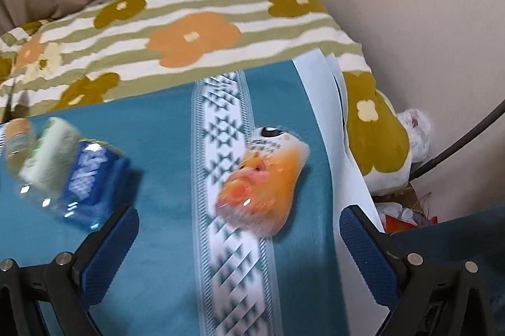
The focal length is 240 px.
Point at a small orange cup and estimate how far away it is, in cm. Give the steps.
Location: (264, 182)
Opposite edges: (237, 168), (294, 194)
Size in the image = sqrt((294 - 237)^2 + (194 - 168)^2) = 63 px
Real size ≈ 5.1 cm
Depth = focal length * real size / size in the image = 240 * 5.1 / 63 = 19.4 cm
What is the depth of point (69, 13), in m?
1.02
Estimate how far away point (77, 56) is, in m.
0.71
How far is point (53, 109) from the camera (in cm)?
58.0
